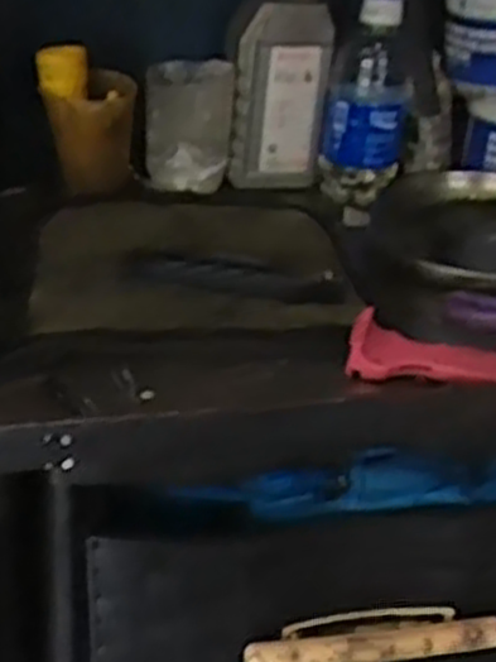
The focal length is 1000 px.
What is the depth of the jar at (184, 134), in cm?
81.2
